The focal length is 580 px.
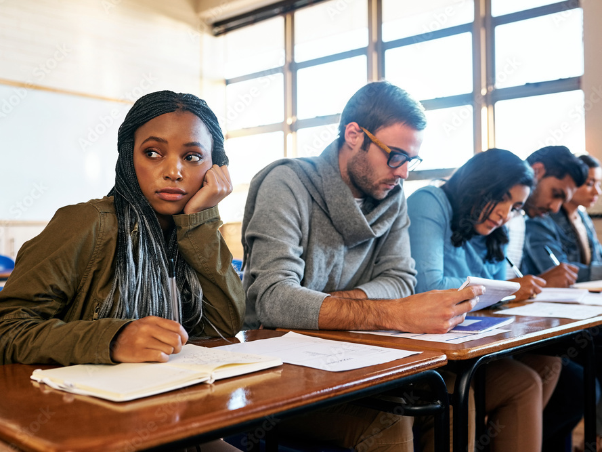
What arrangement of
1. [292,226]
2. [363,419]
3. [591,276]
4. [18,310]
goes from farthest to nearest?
[591,276]
[292,226]
[363,419]
[18,310]

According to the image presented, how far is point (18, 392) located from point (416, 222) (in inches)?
61.8

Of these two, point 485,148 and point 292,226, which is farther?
point 485,148

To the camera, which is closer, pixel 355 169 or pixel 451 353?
pixel 451 353

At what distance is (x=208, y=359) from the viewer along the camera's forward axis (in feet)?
3.04

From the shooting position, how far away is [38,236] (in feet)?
3.49

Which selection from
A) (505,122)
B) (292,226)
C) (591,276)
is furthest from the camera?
(505,122)

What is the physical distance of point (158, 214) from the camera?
4.25 ft

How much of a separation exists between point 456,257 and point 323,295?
0.97 meters

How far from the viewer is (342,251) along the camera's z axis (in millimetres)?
1778

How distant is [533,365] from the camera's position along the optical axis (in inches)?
75.8

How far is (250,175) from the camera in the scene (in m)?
7.96

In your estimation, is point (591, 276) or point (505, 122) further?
point (505, 122)

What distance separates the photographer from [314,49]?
7267 mm

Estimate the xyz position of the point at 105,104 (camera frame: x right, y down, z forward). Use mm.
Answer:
(-2322, -1438, 6812)

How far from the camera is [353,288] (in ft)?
5.96

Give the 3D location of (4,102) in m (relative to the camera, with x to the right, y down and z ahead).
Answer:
(-3.06, -1.27, 5.91)

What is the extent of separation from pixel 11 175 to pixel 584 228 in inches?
209

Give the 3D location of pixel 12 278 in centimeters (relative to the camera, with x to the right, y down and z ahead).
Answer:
(-52, 9, 103)

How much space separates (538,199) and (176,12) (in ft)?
20.6

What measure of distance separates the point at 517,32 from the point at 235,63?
12.9 ft

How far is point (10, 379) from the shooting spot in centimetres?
86

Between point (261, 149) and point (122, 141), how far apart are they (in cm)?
662
